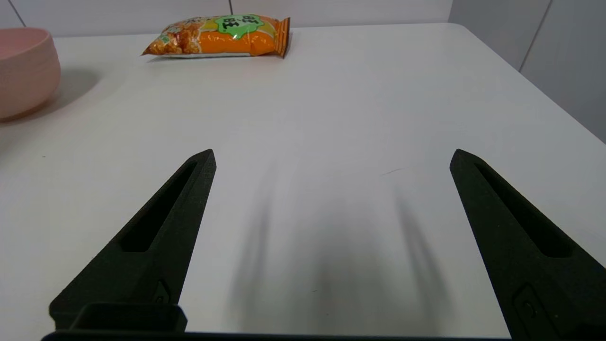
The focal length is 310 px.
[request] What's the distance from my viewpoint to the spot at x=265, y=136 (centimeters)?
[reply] 30.9
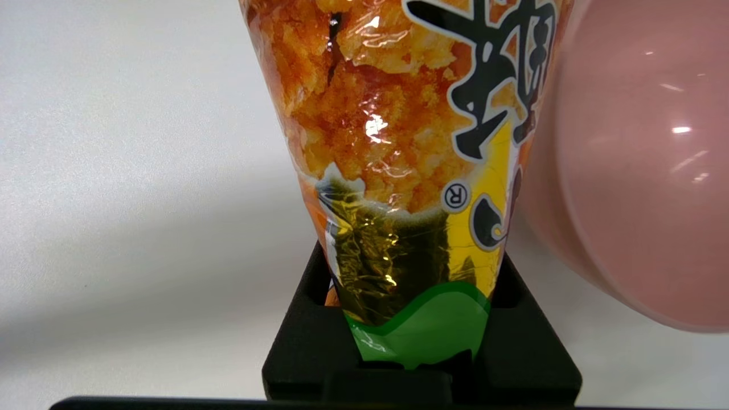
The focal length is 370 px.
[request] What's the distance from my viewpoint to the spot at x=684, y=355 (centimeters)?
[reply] 31.6
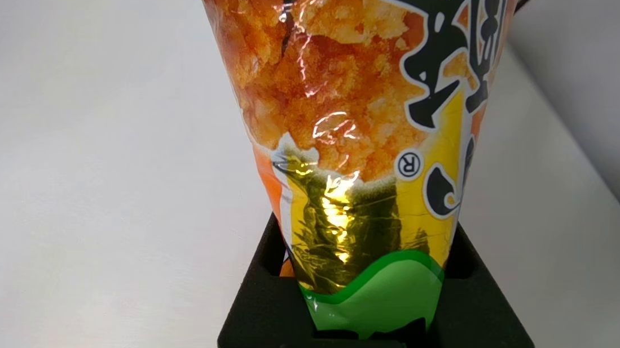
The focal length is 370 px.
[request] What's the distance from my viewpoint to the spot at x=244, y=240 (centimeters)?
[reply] 22.9
